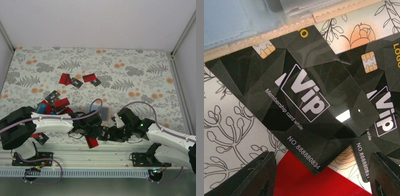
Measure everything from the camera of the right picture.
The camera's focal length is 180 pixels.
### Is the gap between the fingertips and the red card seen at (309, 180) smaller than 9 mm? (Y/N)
N.

